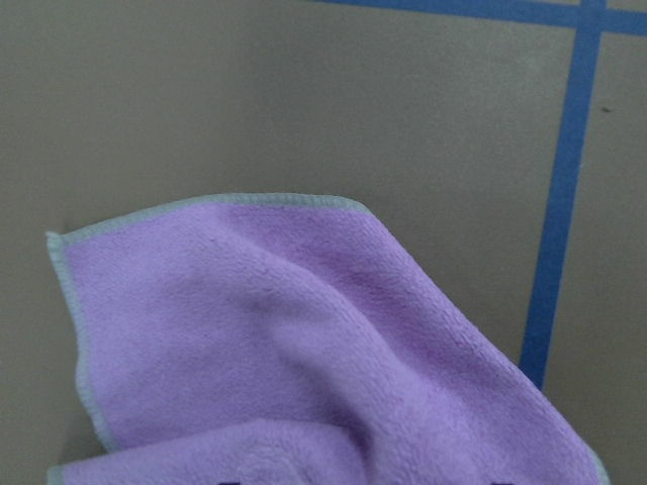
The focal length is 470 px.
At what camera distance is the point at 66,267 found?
0.21m

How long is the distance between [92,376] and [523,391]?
174 mm

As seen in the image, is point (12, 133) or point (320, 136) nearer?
point (320, 136)

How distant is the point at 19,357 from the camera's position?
0.698 ft

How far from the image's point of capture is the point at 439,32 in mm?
201

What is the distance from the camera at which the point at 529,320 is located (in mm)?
184

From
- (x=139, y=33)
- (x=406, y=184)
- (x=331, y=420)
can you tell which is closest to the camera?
(x=331, y=420)

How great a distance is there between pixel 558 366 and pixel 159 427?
162 millimetres

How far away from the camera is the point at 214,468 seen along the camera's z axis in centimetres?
16.4

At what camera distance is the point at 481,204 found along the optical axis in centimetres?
19.1

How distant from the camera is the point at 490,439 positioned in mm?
166

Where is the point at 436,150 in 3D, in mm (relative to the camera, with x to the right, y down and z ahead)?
(47, -38, 196)

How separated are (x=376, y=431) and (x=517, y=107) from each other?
13.9 cm

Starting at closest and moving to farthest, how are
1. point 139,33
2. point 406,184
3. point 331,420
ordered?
point 331,420
point 406,184
point 139,33

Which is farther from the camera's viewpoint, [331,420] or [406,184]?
[406,184]

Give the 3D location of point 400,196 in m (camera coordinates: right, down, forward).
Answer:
(0.032, -0.019, 0.196)

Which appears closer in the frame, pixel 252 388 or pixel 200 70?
pixel 252 388

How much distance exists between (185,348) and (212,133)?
95mm

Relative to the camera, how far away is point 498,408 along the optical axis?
170 mm

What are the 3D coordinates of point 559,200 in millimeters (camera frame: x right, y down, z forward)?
(94, -16, 187)

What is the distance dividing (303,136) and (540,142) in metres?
0.10

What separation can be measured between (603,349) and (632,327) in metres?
0.01

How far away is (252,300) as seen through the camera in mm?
186
